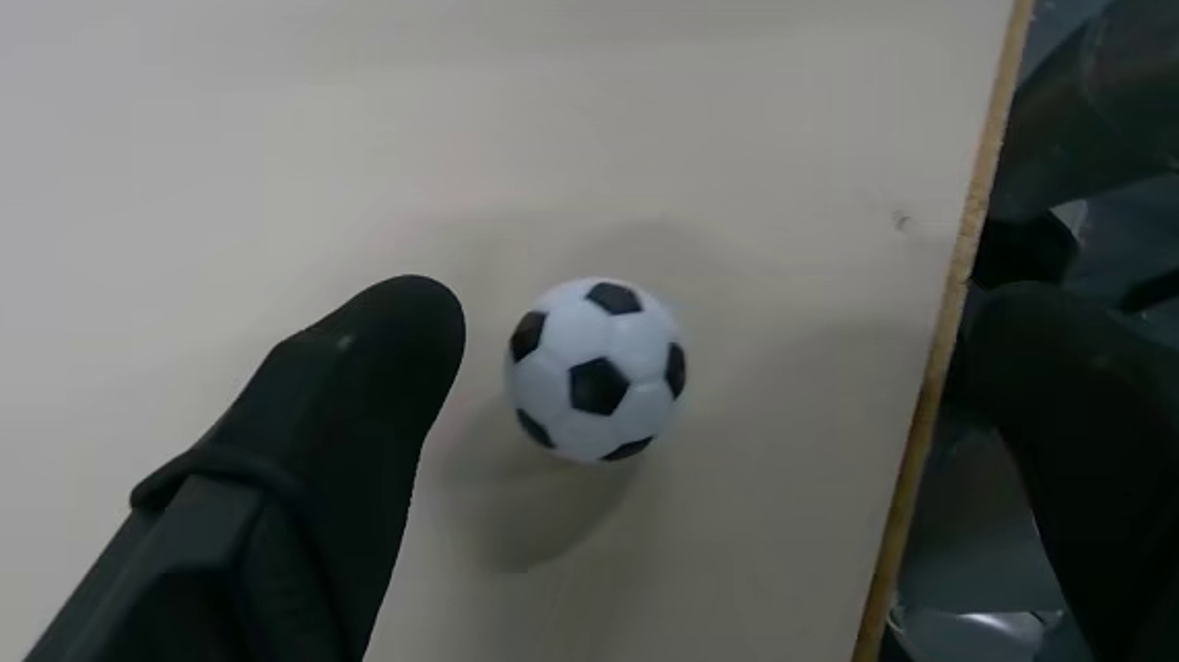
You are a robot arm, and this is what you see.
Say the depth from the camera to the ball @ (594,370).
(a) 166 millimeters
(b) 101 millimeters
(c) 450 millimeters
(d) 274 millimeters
(b)
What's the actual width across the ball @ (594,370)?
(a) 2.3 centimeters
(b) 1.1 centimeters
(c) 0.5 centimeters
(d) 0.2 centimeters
(a)
